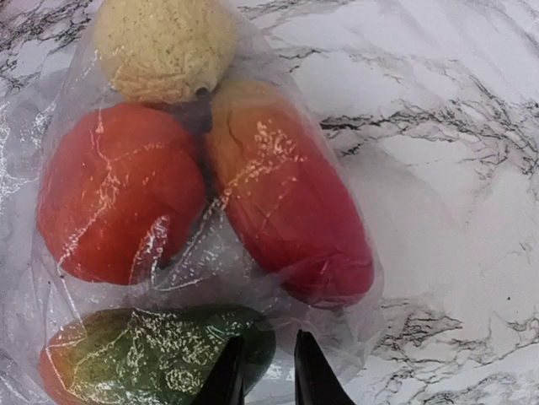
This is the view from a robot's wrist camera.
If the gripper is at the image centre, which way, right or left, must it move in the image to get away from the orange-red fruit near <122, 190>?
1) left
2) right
2

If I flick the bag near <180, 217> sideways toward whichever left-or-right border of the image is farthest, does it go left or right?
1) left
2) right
2

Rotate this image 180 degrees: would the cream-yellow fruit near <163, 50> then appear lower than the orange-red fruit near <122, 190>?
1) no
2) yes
2

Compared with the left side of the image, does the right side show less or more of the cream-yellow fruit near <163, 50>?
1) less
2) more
1

